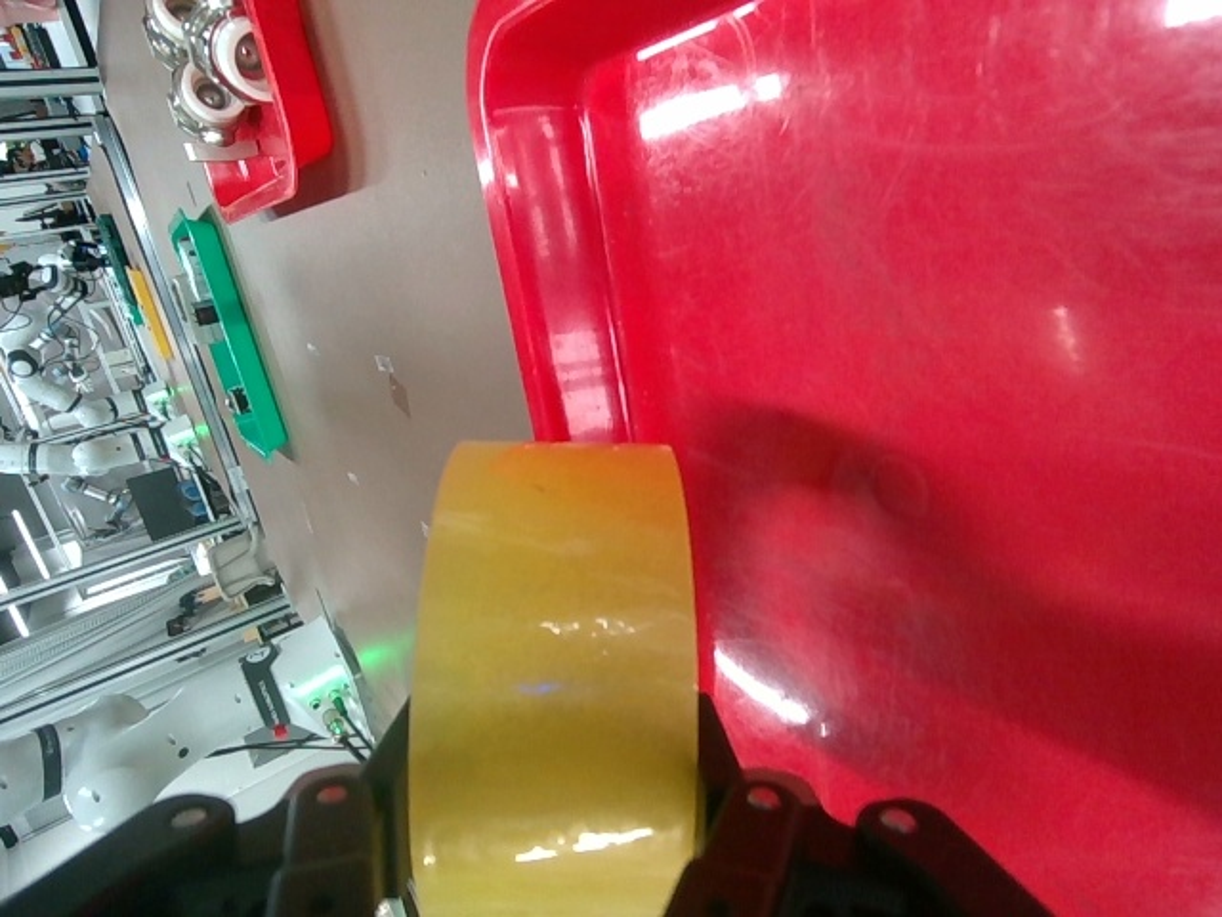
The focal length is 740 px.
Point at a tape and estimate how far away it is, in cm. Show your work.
Location: (554, 612)
Opposite edges: (413, 680), (695, 680)
Size in the image = 695 - 413 = 282 px
Actual size ≈ 4.7 cm
Depth = focal length × actual size / size in the image = 740 × 4.7 / 282 = 12.3 cm
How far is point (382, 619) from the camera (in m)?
0.84
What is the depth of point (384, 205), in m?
0.40
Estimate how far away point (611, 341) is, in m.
0.26
